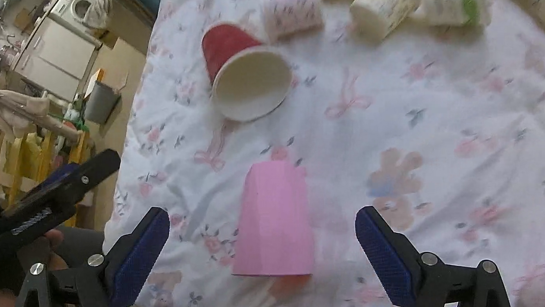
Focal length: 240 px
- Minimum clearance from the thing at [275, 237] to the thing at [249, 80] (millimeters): 71 mm
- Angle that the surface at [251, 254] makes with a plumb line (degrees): 64 degrees
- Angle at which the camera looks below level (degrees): 59 degrees
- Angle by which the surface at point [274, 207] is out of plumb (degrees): 59 degrees
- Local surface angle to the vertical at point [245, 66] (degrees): 11 degrees
